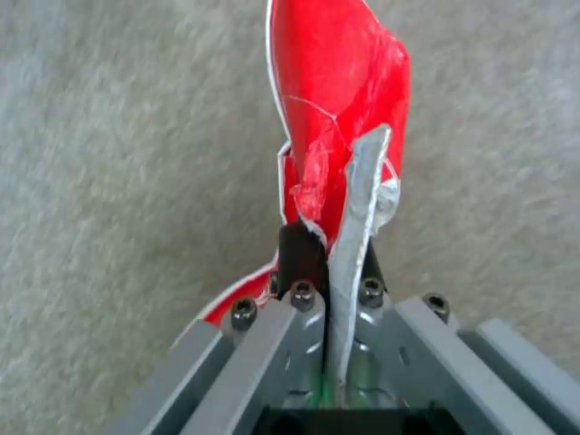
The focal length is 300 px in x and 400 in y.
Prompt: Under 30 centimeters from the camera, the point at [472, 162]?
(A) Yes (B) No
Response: (A) Yes

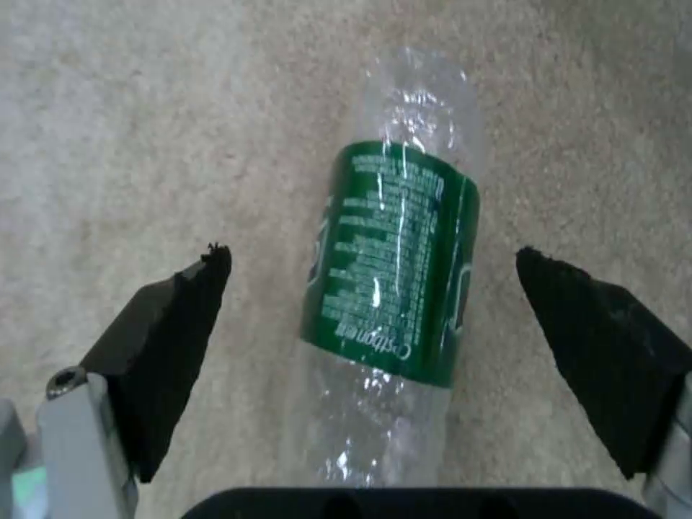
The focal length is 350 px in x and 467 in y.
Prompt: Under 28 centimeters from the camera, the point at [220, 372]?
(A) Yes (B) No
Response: (A) Yes

